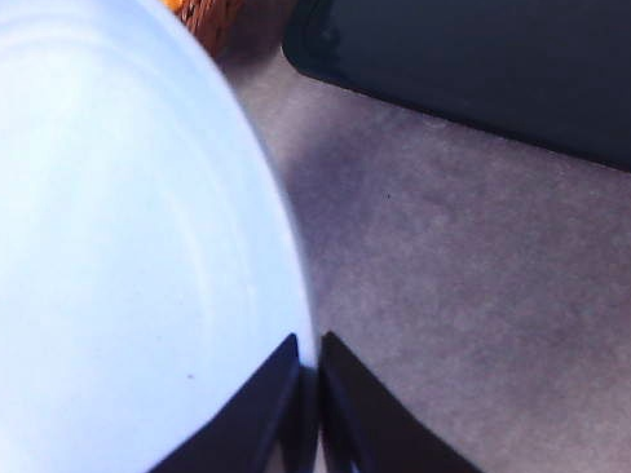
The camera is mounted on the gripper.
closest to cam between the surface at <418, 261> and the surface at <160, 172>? surface at <160, 172>
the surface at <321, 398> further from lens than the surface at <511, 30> No
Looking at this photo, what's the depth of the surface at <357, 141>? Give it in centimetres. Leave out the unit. 32.9
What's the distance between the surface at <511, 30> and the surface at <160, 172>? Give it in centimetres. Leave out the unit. 23.4
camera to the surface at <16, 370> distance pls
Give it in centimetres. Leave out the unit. 17.6
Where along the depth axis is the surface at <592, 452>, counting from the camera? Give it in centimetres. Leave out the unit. 25.2
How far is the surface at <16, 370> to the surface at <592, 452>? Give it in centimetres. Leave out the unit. 22.5
